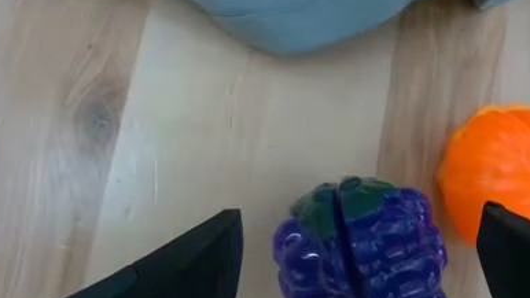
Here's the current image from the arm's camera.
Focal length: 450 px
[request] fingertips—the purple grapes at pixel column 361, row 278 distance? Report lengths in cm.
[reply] The distance separating the purple grapes at pixel column 361, row 278 from the fingertips is 1.4 cm.
